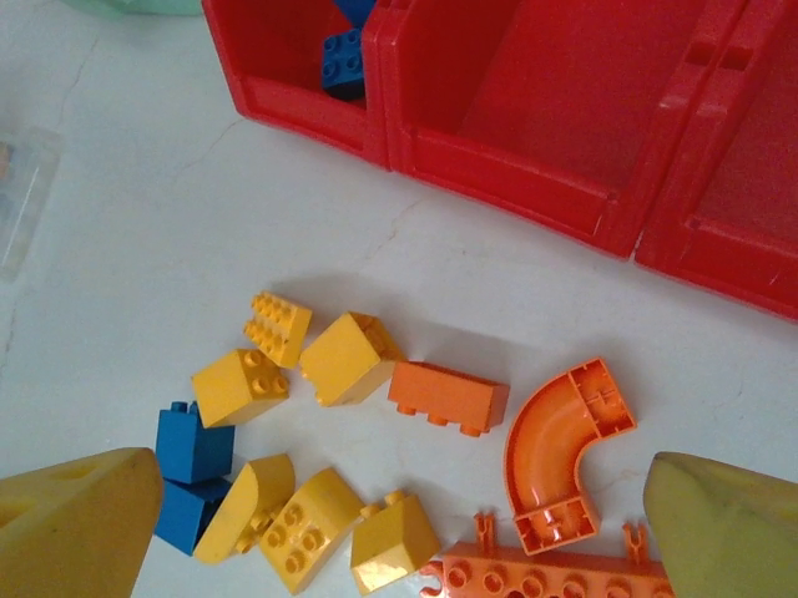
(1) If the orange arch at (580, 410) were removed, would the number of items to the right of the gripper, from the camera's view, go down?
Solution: yes
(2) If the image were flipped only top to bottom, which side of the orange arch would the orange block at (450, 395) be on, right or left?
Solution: left
